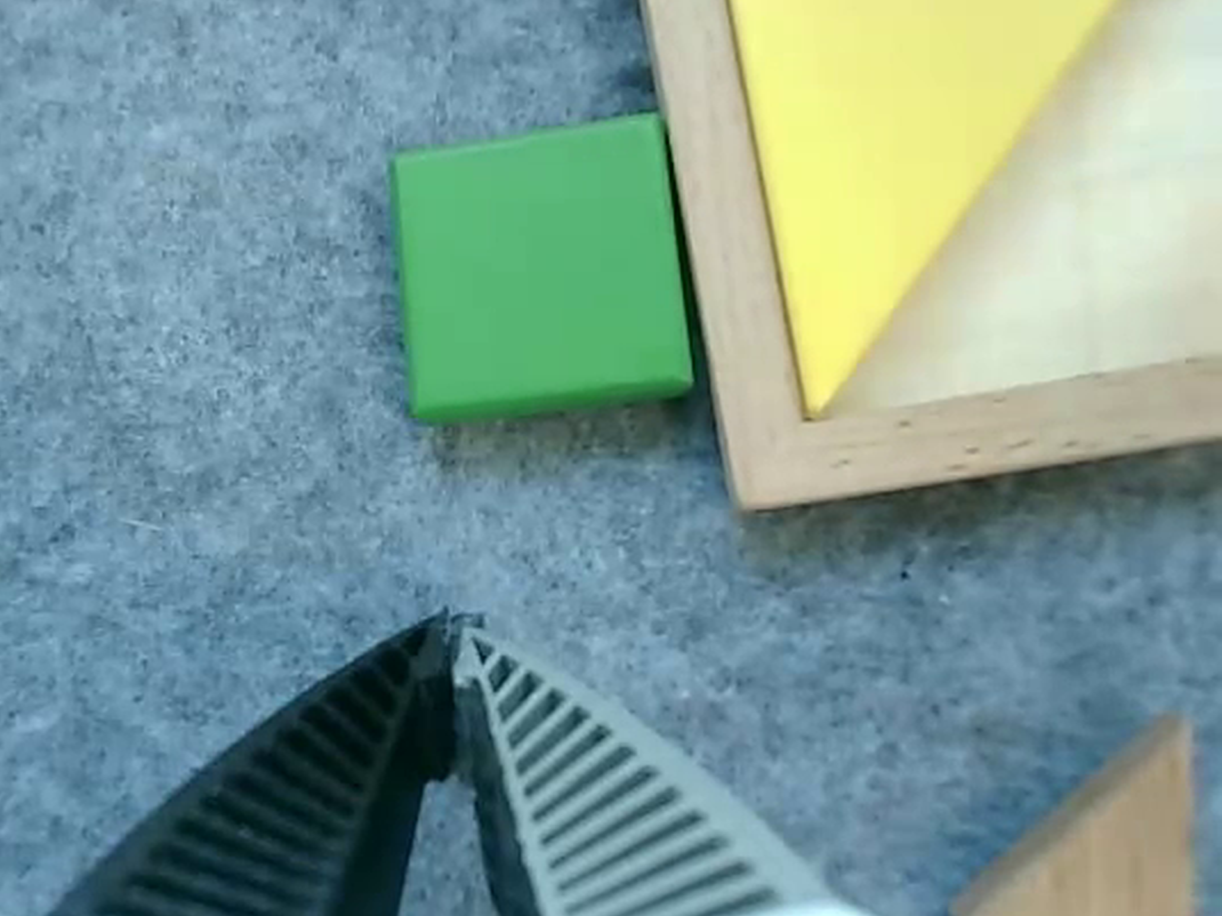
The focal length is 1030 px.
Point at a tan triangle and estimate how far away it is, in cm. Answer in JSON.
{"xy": [1081, 914], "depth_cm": 11.3}
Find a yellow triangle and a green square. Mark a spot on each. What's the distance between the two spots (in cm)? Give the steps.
Yellow triangle: pixel (898, 62), depth ≈ 12.1 cm
Green square: pixel (540, 250), depth ≈ 12.4 cm
Offset in the image plane ≈ 4.7 cm
Depth offset = 12.4 − 12.1 = 0.3 cm
Distance = √(offset in the image plane² + depth offset²) = √(4.7² + 0.3²) = 4.7 cm
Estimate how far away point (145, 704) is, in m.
0.14
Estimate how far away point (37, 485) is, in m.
0.14
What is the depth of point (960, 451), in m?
0.12
